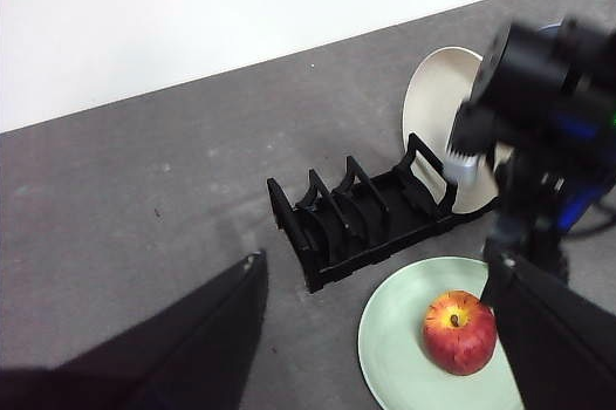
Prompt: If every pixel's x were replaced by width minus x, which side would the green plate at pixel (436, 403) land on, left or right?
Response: left

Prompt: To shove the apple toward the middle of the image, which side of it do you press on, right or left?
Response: right

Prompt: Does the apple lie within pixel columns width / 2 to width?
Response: yes

